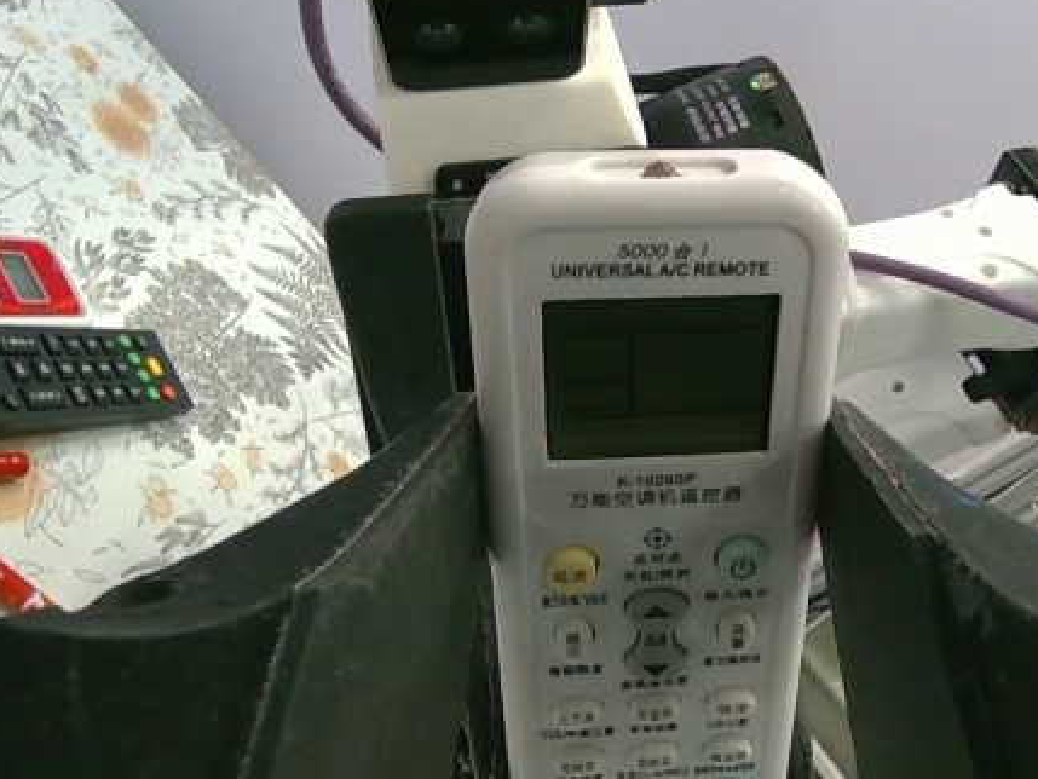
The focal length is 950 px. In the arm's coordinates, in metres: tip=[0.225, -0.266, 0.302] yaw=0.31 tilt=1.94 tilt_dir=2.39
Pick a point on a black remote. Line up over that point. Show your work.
Black remote: at (13, 378)
Spot straight below the gripper: below the picture
Error right in the picture ≈ -0.104 m
Error up in the picture ≈ 0.215 m
Picture right, in the arm's axes = (cos(yaw), sin(yaw)) = (cos(0.31), sin(0.31)) = (0.952, 0.305)
Picture up, in the arm's axes = (-sin(yaw), cos(yaw)) = (-0.305, 0.952)
Move = error right * picture right + error up * picture up = -0.104 * (0.952, 0.305) + 0.215 * (-0.305, 0.952) = (-0.165, 0.173) m
Goal = tip + move = (0.225, -0.266) + (-0.165, 0.173) = (0.060, -0.093) m
Length of the move = sqrt((-0.165)^2 + 0.173^2) = 0.239 m
Lined up to begin with (within 0.02 m)? 0.239 >= 0.02, so no
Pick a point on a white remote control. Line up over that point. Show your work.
White remote control: at (659, 289)
Spot straight below the gripper: below the picture
Error right in the picture ≈ -0.020 m
Error up in the picture ≈ -0.023 m, after correcting for the viewing angle (in raw pixels, the point is above the landing spot)
Picture right, in the arm's axes = (cos(yaw), sin(yaw)) = (cos(0.31), sin(0.31)) = (0.952, 0.305)
Picture up, in the arm's axes = (-sin(yaw), cos(yaw)) = (-0.305, 0.952)
Move = error right * picture right + error up * picture up = -0.020 * (0.952, 0.305) + (-0.023) * (-0.305, 0.952) = (-0.012, -0.028) m
Goal = tip + move = (0.225, -0.266) + (-0.012, -0.028) = (0.213, -0.294) m
Length of the move = sqrt((-0.012)^2 + (-0.028)^2) = 0.030 m
Lined up to begin with (within 0.02 m)? 0.030 >= 0.02, so no
